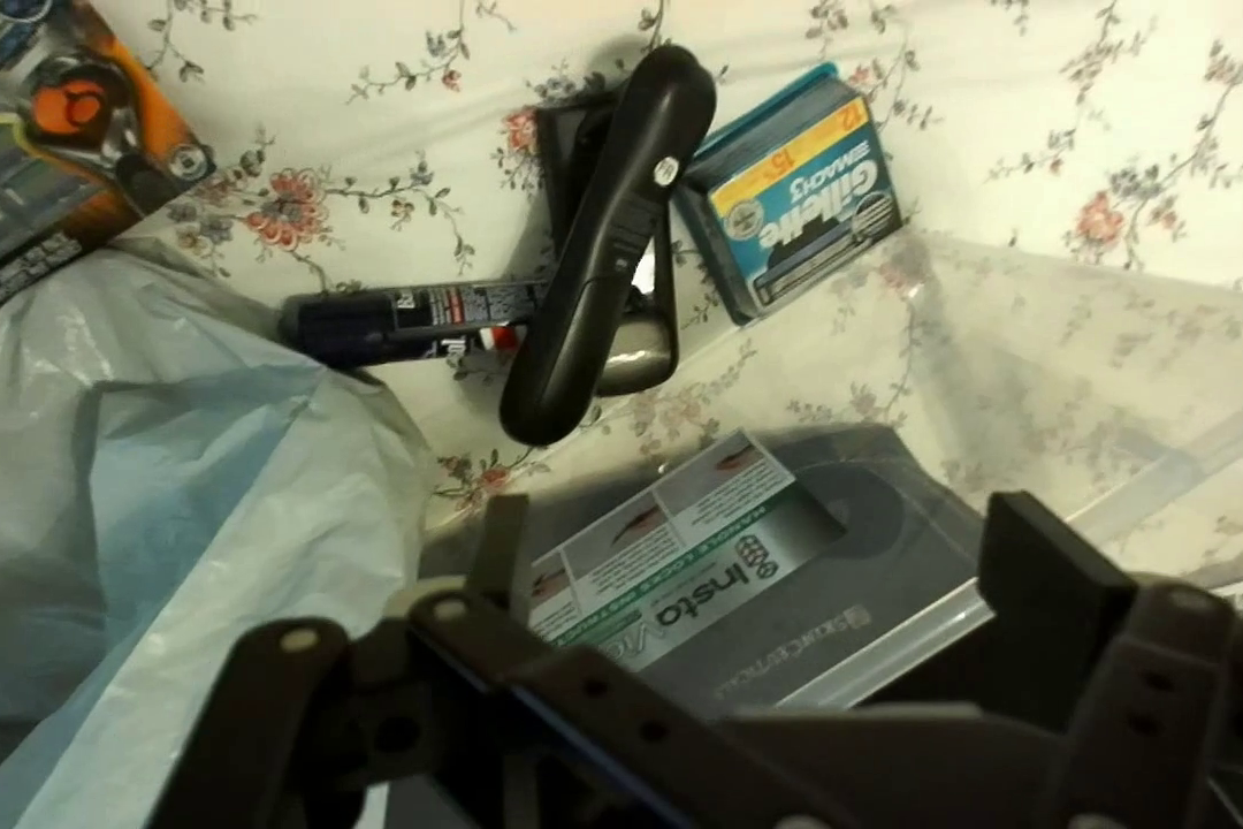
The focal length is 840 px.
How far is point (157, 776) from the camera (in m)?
0.262
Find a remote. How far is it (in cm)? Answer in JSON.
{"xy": [609, 249], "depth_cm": 39.0}
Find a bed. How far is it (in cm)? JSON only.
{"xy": [355, 149], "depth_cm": 38.3}
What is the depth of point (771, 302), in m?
0.439
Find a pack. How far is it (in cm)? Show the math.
Pixel: (798, 200)
Edges: (700, 250), (877, 135)
Size in the image = sqrt((877 - 700)^2 + (250 - 135)^2) = 211 px
Actual size: about 10.0 cm
Distance from the camera = focal length * actual size / size in the image = 840 * 10.0 / 211 = 39.8 cm
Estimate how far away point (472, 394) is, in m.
0.464
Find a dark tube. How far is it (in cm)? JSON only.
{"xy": [378, 326], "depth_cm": 40.2}
